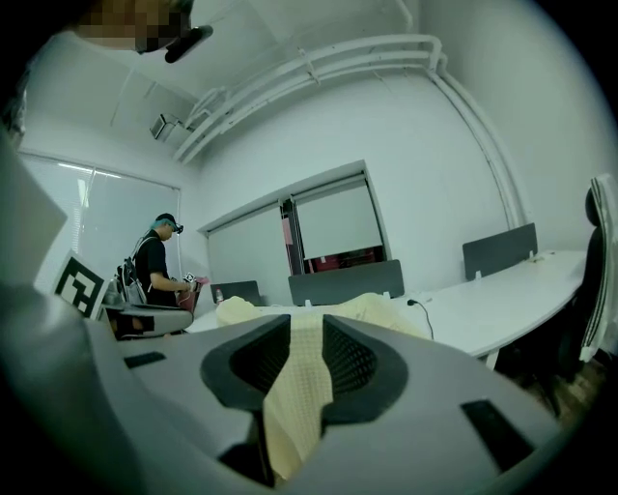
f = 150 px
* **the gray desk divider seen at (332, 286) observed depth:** 96.9 centimeters
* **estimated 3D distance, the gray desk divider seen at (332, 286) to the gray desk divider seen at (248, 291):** 78.4 centimeters
